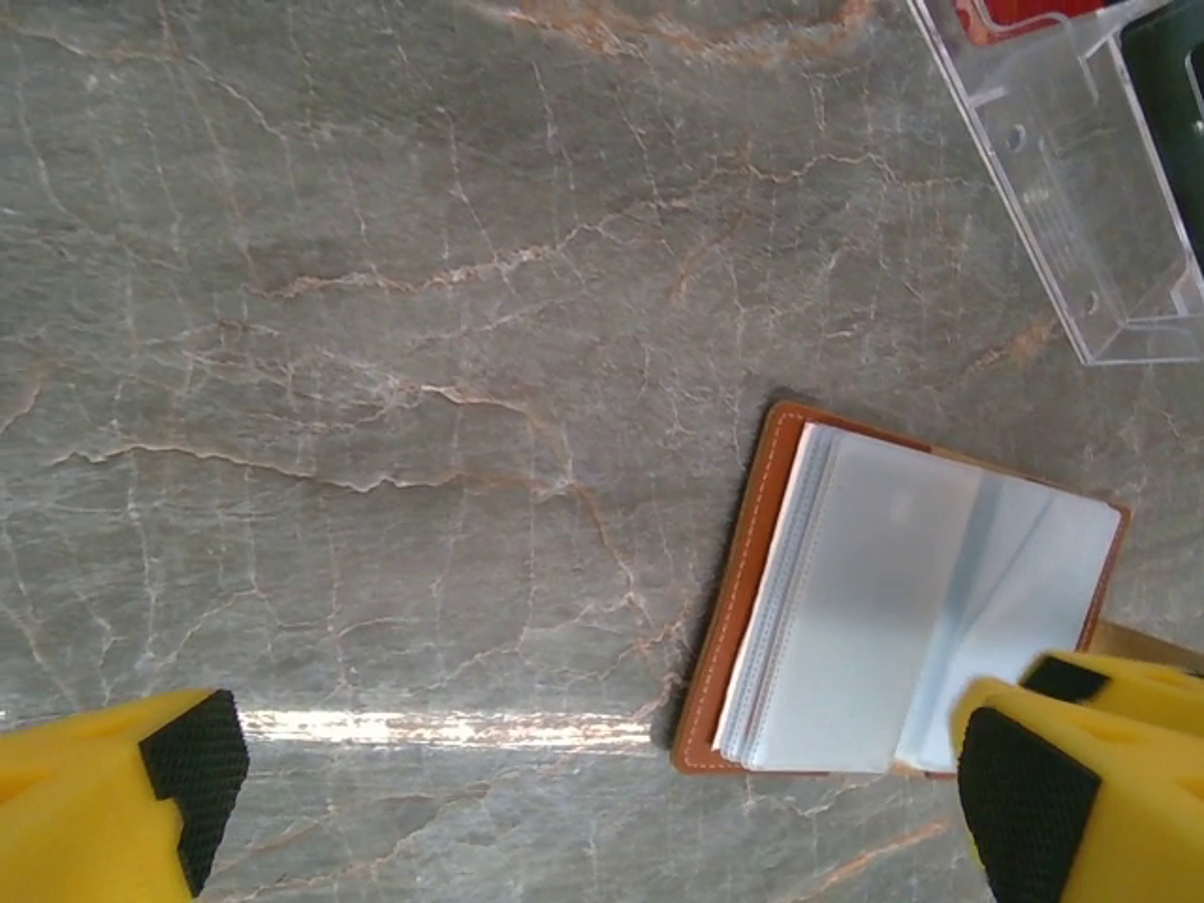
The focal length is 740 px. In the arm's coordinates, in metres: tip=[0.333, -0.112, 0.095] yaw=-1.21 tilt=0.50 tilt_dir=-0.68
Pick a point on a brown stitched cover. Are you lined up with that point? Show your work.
Brown stitched cover: at (787, 418)
Where the gripper would land: (447, 540)
Offset right in the image ≈ 0.090 m
Offset up in the image ≈ 0.021 m
Image right, in the arm's axes = (cos(yaw), sin(yaw)) = (cos(-1.21), sin(-1.21)) = (0.353, -0.936)
Image up, in the arm's axes = (-sin(yaw), cos(yaw)) = (0.936, 0.353)
Move = offset right × image right + offset up × image up = 0.090 × (0.353, -0.936) + 0.021 × (0.936, 0.353) = (0.051, -0.077) m
Goal = tip + move = (0.333, -0.112) + (0.051, -0.077) = (0.384, -0.189) m
Distance to move = √(0.051² + (-0.077)²) = 0.092 m
Lined up (within 0.02 m)? 0.092 ≥ 0.02, so no
